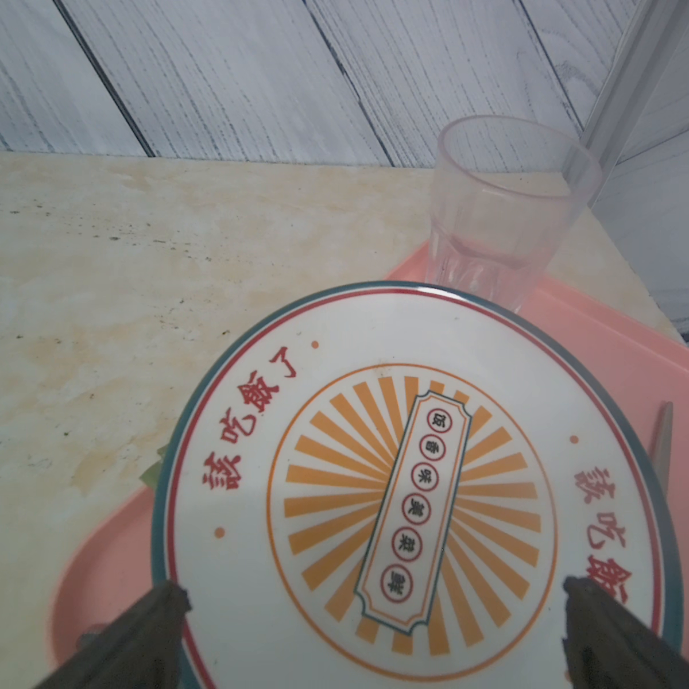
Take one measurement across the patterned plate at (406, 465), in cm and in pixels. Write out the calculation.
Actual size ≈ 20.0 cm
Opposite edges: (159, 485), (657, 484)
Size in pixels = √((657 - 159)² + (485 - 484)²) = 498 px
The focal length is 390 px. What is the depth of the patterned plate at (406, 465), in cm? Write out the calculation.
Depth = focal length × actual size / size in pixels = 390 × 20.0 / 498 = 15.7 cm
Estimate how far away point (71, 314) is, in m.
0.230
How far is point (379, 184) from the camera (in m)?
0.354
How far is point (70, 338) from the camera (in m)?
0.220
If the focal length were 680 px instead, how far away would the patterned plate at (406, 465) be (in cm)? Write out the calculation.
Depth = focal length × actual size / size in pixels = 680 × 20.0 / 498 = 27.3 cm
